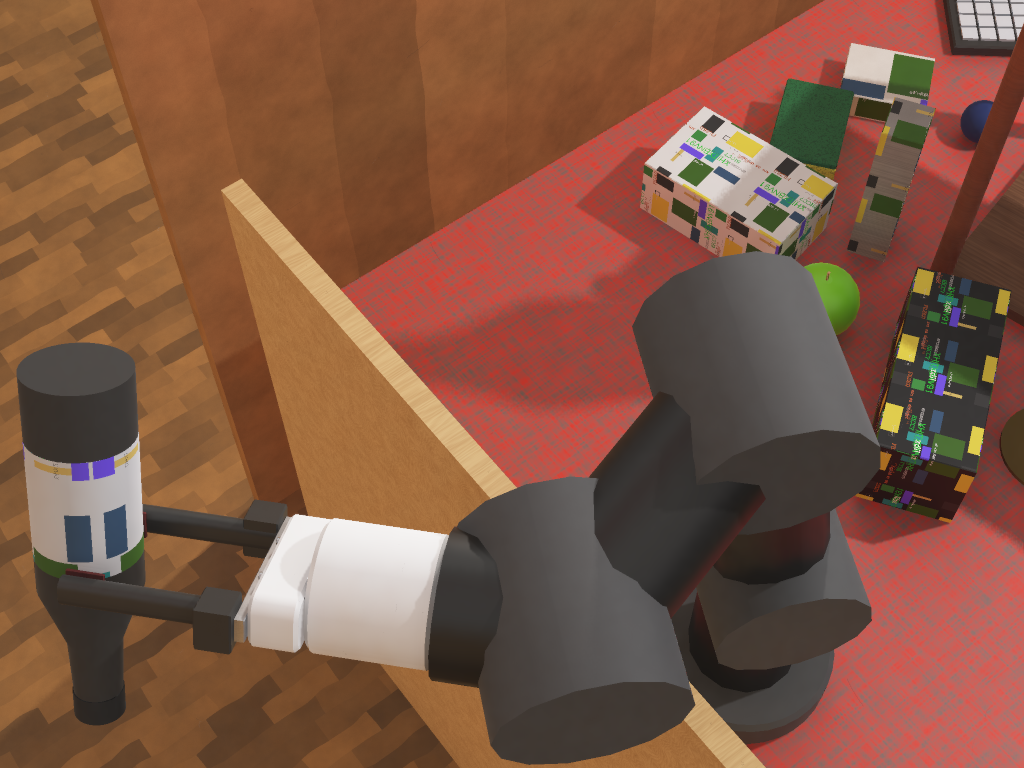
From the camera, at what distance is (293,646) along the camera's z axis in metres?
0.77

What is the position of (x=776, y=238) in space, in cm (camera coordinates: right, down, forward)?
(24.0, -13.2, 131.3)

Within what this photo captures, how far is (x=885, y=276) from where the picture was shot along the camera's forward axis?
1371 mm

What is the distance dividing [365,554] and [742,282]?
0.830ft

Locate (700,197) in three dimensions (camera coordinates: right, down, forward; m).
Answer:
(0.174, -0.173, 1.342)

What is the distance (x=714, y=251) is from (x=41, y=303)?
3.743 ft

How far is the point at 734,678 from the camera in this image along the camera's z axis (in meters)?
1.09

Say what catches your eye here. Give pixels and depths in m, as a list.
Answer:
- box (884, 80): 1.471 m

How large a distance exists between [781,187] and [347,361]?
460 mm

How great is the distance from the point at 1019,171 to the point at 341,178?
2.274 ft

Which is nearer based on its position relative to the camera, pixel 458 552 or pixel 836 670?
pixel 458 552

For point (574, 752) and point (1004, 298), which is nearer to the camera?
point (574, 752)

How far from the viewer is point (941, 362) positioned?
121.3 cm

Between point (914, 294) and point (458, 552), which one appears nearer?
point (458, 552)

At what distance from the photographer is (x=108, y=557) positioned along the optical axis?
788mm

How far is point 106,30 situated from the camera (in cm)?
121.2

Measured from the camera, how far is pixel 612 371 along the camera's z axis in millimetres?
1315

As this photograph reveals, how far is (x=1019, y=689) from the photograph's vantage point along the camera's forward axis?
3.763 ft
